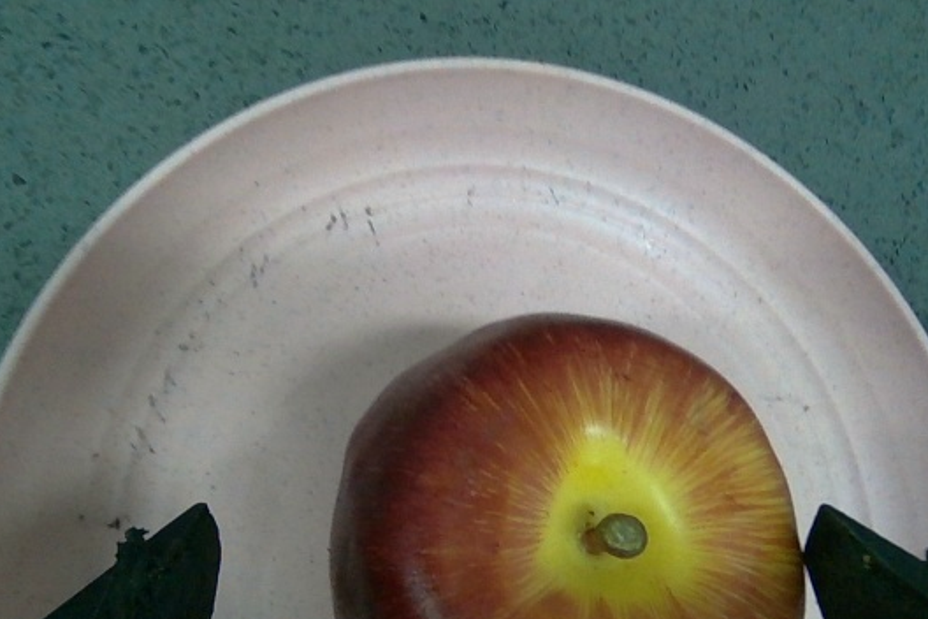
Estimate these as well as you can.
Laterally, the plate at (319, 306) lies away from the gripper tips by 3.8 cm to the left.
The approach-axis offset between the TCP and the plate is 7.6 cm.
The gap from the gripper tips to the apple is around 1.1 cm.
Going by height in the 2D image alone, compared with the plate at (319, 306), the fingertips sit lower.
